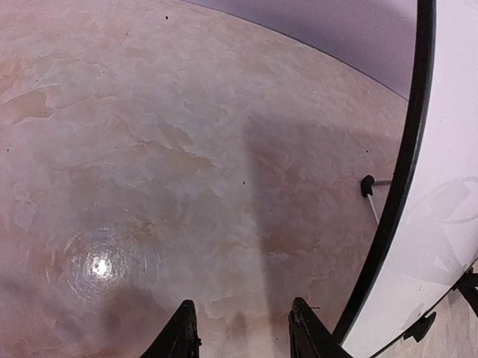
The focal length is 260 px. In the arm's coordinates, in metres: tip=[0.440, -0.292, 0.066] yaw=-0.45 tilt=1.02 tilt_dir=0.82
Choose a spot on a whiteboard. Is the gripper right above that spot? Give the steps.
Whiteboard: at (434, 247)
Spot straight below the gripper: (200, 309)
Gap right in the picture ≈ 0.099 m
Gap up in the picture ≈ 0.018 m
Picture right, in the arm's axes = (cos(yaw), sin(yaw)) = (cos(-0.45), sin(-0.45)) = (0.900, -0.435)
Picture up, in the arm's axes = (-sin(yaw), cos(yaw)) = (0.435, 0.900)
Move = gap right × picture right + gap up × picture up = 0.099 × (0.900, -0.435) + 0.018 × (0.435, 0.900) = (0.097, -0.027) m
New position = tip + move = (0.440, -0.292) + (0.097, -0.027) = (0.537, -0.319) m
Distance to move = √(0.097² + (-0.027)²) = 0.101 m
Lined up (within 0.02 m)? 0.101 ≥ 0.02, so no
